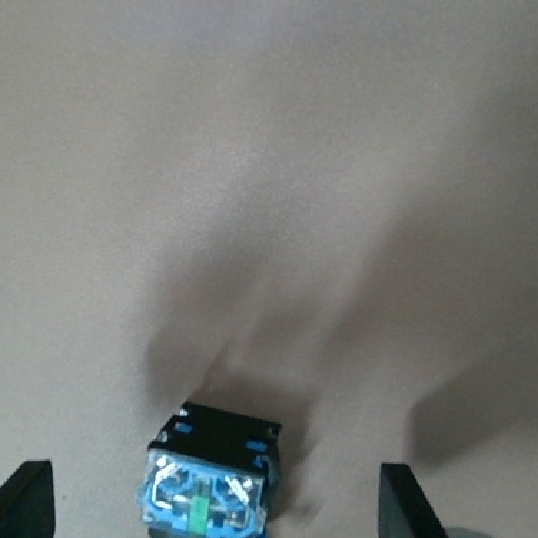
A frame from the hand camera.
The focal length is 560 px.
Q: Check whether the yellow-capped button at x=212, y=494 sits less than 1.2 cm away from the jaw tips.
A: nope
